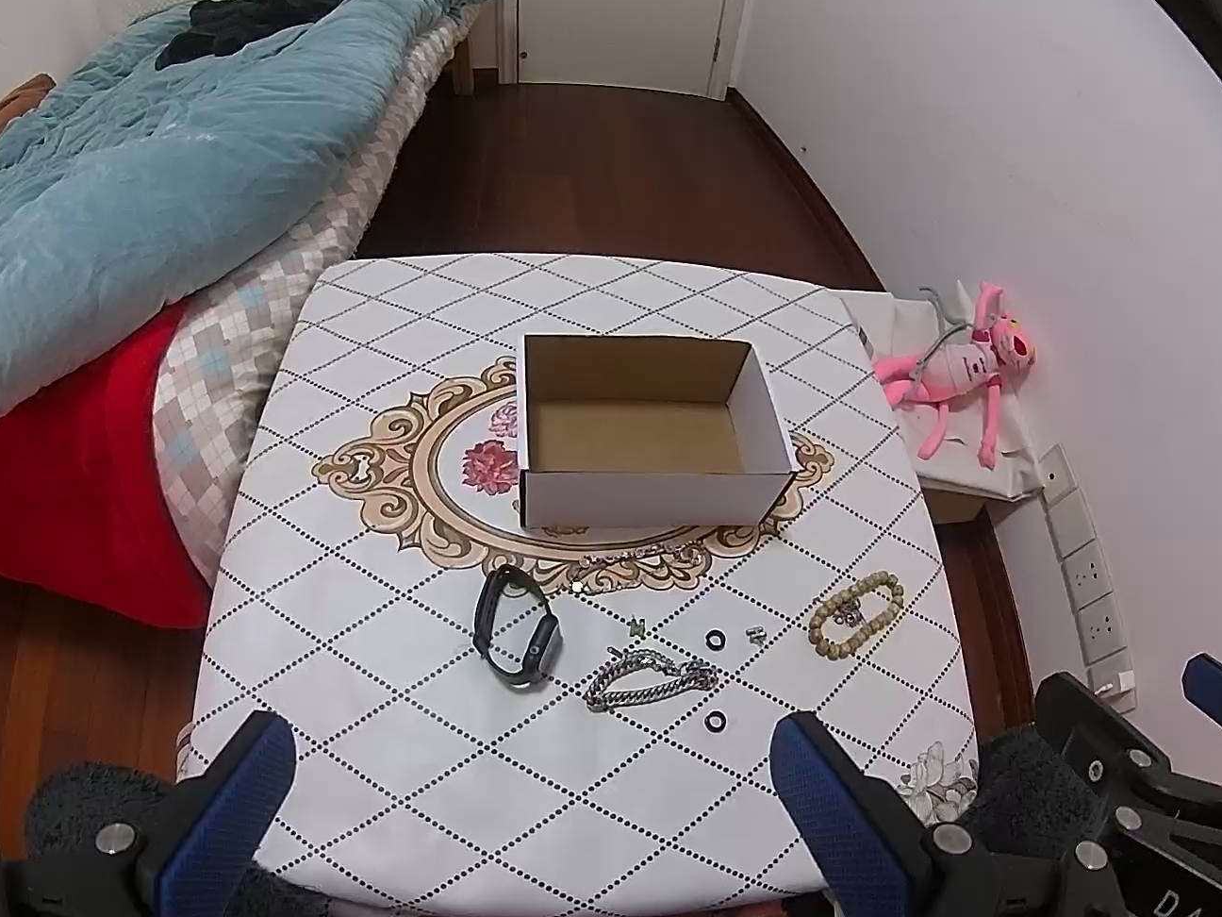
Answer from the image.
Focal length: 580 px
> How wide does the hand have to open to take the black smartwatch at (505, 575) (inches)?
2.0 in.
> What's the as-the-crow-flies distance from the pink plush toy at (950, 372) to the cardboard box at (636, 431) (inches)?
28.8 in.
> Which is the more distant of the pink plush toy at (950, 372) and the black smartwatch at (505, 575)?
The pink plush toy.
